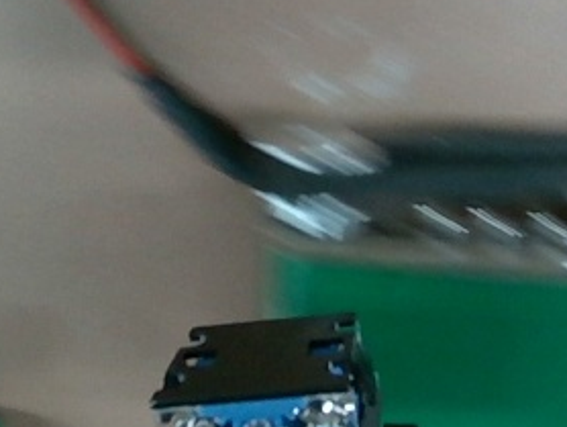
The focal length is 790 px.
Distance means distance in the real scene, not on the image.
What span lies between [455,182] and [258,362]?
0.088m

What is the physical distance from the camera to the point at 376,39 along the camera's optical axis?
248 mm

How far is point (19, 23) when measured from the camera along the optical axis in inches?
10.36

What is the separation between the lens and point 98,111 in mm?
271

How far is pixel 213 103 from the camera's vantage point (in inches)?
10.38

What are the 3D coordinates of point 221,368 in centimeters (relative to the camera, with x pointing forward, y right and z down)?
(13.6, -1.0, 2.6)

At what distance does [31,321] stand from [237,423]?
200 millimetres

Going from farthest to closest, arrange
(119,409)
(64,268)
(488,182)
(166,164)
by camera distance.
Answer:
(119,409) → (64,268) → (166,164) → (488,182)

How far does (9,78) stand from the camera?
271 millimetres

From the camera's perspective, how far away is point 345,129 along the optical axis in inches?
10.26

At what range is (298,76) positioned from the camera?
25.6 centimetres

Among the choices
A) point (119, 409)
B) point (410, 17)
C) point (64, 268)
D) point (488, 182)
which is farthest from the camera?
point (119, 409)

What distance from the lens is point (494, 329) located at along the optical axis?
0.666 ft

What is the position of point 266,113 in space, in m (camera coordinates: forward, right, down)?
(0.263, -0.005, -0.033)

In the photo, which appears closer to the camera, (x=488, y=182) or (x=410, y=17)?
(x=488, y=182)

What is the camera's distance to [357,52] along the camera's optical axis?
0.822 ft

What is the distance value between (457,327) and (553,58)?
96 mm

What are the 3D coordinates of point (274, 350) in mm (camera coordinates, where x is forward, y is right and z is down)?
(141, -1, 24)

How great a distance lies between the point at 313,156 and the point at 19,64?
0.125 meters

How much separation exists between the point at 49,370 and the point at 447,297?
0.582 feet

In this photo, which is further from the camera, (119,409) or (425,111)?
(119,409)

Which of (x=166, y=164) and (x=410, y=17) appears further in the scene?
(x=166, y=164)

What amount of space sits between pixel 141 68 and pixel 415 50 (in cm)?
9.0
